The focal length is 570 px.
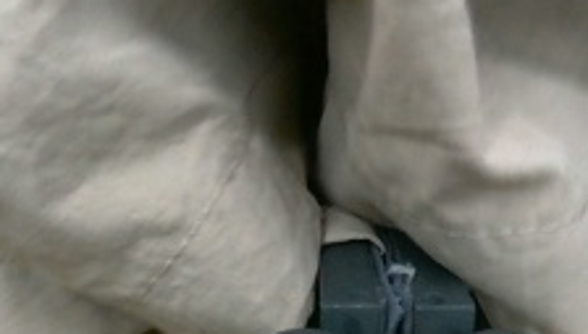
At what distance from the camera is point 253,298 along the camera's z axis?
0.081m

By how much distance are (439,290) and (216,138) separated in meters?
0.039

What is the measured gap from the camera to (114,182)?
0.078m

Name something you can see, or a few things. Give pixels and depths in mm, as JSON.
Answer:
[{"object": "tan cloth", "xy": [124, 156], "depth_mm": 79}]

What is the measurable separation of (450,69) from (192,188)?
0.125 ft

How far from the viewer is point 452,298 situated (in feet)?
0.256

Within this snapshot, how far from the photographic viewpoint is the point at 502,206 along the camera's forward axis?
80 mm

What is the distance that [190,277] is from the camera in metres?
0.080

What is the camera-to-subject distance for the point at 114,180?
0.078m

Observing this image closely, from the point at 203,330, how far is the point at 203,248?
1.3cm

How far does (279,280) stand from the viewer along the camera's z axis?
0.270 feet

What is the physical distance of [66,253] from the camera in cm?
7.9

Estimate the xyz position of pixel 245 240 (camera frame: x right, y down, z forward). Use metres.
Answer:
(-0.007, 0.011, 0.081)

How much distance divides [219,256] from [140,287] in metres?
0.012

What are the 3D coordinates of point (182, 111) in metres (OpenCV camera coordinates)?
(-0.015, -0.007, 0.081)
